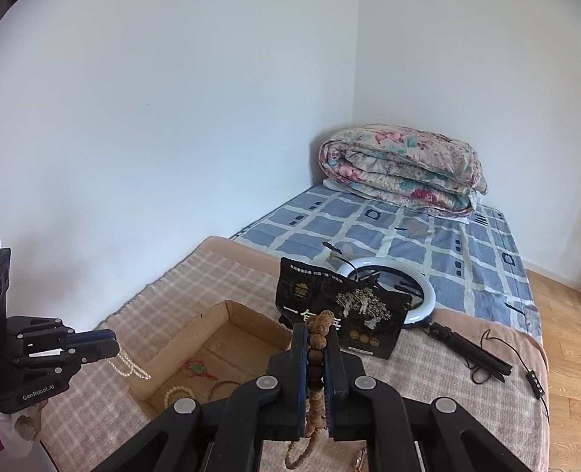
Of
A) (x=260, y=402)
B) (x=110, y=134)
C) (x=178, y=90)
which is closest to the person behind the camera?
(x=260, y=402)

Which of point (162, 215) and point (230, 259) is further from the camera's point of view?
point (230, 259)

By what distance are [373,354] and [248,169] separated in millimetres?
676

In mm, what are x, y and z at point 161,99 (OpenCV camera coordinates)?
(-297, -319, 494)

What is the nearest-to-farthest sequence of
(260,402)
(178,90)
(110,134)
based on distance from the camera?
(260,402) < (110,134) < (178,90)

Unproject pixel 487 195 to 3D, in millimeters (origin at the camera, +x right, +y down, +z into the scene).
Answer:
(1143, -270, 1226)

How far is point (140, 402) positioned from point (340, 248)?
65.0cm

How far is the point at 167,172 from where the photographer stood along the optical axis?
58.3 cm

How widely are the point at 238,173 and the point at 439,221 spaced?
817 millimetres

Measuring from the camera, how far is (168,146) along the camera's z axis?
22.12 inches

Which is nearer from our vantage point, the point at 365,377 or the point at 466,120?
the point at 365,377

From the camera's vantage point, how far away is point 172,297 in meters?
0.57

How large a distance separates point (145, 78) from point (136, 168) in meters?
0.20

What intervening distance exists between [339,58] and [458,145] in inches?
29.13

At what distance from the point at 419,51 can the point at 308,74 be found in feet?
2.45

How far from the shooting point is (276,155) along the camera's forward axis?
3.186 ft

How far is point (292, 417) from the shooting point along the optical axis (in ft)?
0.20

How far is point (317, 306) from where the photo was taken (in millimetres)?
459

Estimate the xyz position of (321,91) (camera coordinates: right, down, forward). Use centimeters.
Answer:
(13.3, -68.1, 109.9)

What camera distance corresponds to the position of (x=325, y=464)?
0.876 feet

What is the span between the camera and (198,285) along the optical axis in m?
0.61

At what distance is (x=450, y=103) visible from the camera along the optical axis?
113.8 cm
